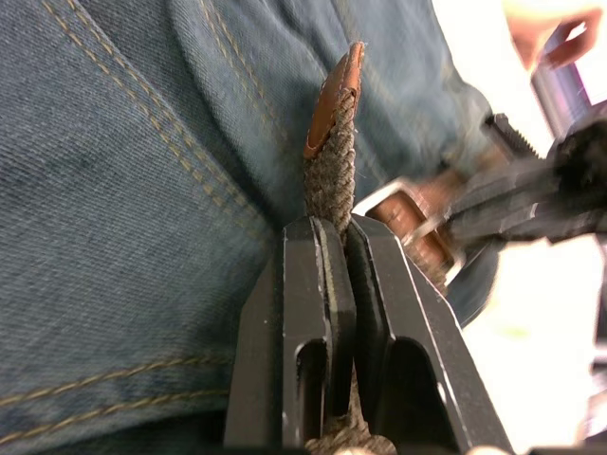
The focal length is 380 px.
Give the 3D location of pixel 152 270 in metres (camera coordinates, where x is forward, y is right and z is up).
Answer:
(0.084, -0.034, -0.010)

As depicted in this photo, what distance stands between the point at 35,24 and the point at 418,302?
0.10 m

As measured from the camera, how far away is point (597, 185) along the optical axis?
0.15 meters

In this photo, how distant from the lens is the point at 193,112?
0.10 meters

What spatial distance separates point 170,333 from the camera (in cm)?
8.2

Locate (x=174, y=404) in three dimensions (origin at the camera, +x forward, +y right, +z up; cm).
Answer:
(7.5, -2.6, -3.6)

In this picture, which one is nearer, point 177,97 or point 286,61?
point 177,97

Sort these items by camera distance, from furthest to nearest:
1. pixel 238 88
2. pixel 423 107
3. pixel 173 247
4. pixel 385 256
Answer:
pixel 423 107
pixel 238 88
pixel 173 247
pixel 385 256

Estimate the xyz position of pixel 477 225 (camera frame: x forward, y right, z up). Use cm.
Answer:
(13.5, 6.4, 0.0)

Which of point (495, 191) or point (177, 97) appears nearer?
point (177, 97)

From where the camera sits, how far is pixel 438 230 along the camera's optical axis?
141mm

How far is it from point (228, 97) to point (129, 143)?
3.3 cm

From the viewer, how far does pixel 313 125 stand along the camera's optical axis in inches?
3.95

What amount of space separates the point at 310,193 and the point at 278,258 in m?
0.03

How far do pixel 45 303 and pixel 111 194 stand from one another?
0.03m

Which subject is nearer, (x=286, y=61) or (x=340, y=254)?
(x=340, y=254)

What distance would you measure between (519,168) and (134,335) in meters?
0.16

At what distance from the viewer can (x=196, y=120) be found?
0.10 m

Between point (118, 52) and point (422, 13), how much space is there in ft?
0.91

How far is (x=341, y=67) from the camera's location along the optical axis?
9.7 cm

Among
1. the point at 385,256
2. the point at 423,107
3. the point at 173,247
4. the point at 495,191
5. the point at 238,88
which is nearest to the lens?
the point at 385,256

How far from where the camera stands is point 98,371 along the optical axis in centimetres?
7.1

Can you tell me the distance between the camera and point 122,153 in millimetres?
87
